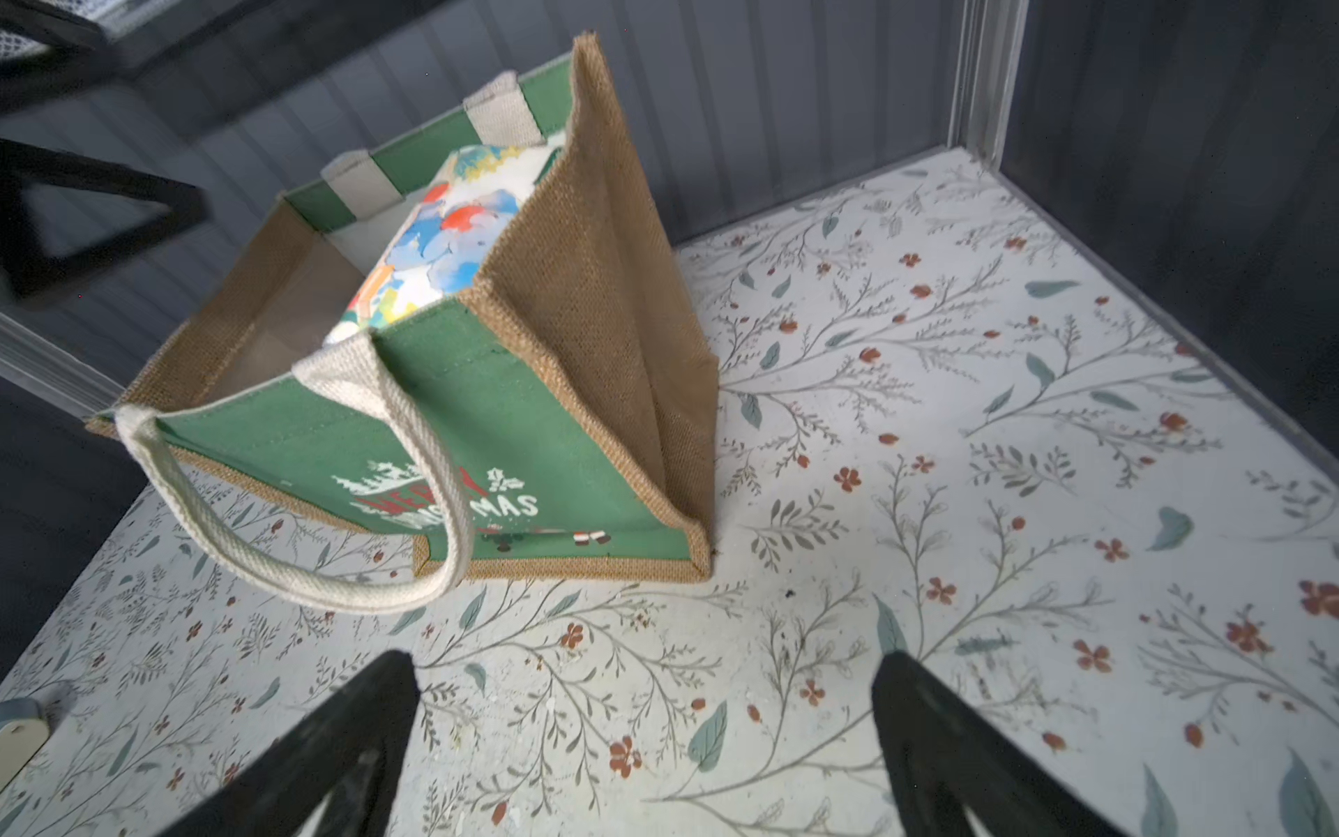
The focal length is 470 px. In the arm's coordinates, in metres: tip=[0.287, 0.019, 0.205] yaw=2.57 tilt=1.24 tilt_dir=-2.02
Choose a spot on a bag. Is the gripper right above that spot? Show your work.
Bag: at (504, 428)
Where the gripper would land: (782, 801)
Gap right in the picture ≈ -0.080 m
Gap up in the picture ≈ 0.109 m
Picture right, in the arm's axes = (cos(yaw), sin(yaw)) = (cos(2.57), sin(2.57)) = (-0.841, 0.541)
Picture up, in the arm's axes = (-sin(yaw), cos(yaw)) = (-0.541, -0.841)
Move = gap right × picture right + gap up × picture up = -0.080 × (-0.841, 0.541) + 0.109 × (-0.541, -0.841) = (0.008, -0.135) m
New position = tip + move = (0.287, 0.019) + (0.008, -0.135) = (0.295, -0.116) m
Distance to move = √(0.008² + (-0.135)²) = 0.135 m
Lined up (within 0.02 m)? 0.135 ≥ 0.02, so no
